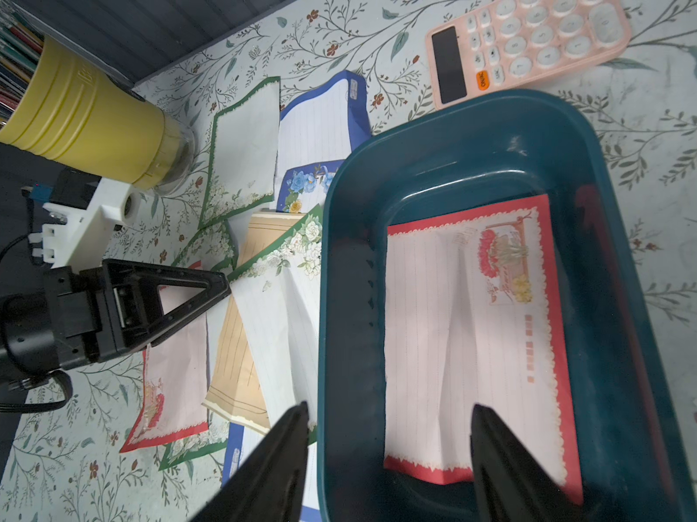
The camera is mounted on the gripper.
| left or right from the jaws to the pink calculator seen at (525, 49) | right |
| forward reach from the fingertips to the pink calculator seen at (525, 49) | 0.21 m |
